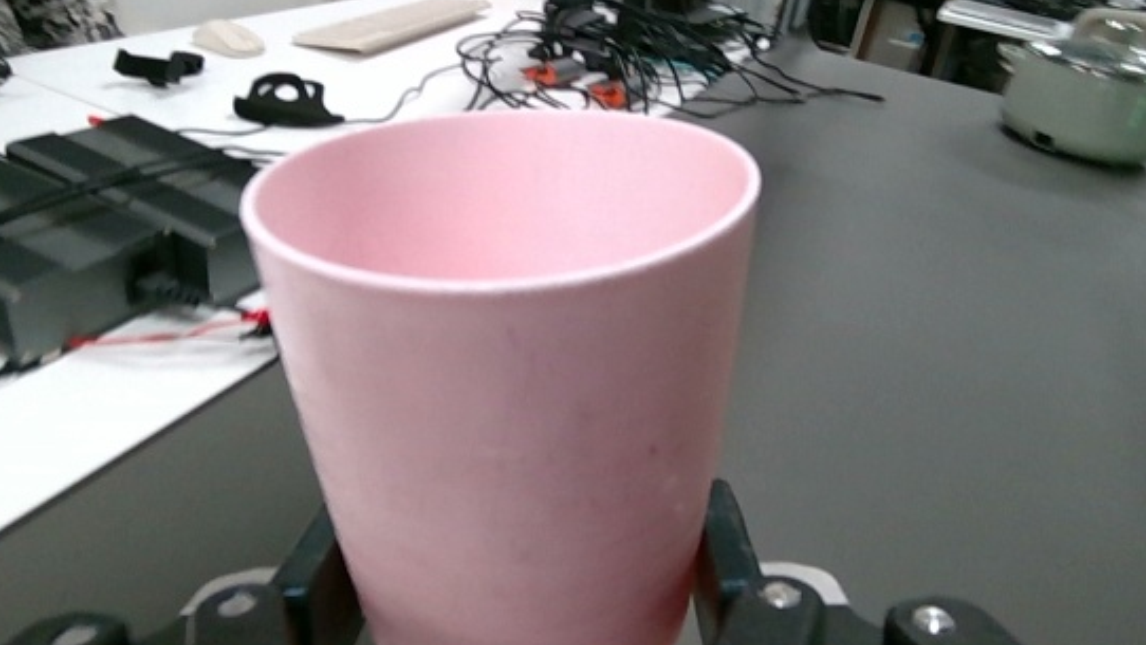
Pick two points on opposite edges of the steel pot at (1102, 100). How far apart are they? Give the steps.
Real span ≈ 18.4 cm
Edges: (1106, 41), (1106, 161)
Span in the image = 161 - 41 = 120 px
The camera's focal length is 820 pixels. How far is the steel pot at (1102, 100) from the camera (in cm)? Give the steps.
Distance from the camera = focal length × real span / span in the image = 820 × 18.4 / 120 = 125.7 cm
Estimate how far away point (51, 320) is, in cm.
51.6
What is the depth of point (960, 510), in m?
0.513
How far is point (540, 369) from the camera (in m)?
0.087
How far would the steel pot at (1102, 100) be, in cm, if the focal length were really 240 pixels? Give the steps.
Distance from the camera = focal length × real span / span in the image = 240 × 18.4 / 120 = 36.8 cm
